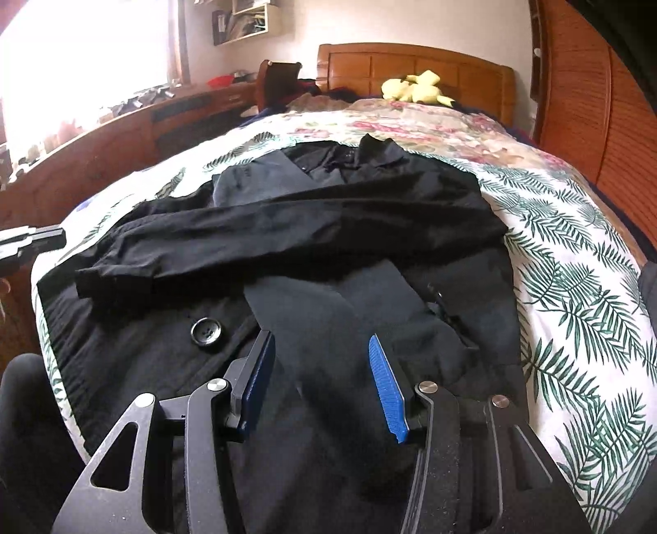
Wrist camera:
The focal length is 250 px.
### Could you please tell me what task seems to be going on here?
Folding a black garment

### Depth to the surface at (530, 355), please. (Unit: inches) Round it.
6 inches.

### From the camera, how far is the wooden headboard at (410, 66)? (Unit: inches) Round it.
49 inches.

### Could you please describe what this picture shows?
A black garment lies partly folded on a bed with leaf-patterned bedding, with black gripper jaws in the foreground and a yellow plush toy near the wooden headboard.

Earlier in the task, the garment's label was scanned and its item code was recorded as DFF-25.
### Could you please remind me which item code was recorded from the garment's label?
DFF-25

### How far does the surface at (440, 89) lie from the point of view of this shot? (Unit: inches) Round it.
49 inches.

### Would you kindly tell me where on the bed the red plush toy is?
The plush toy is yellow; it's near the headboard.

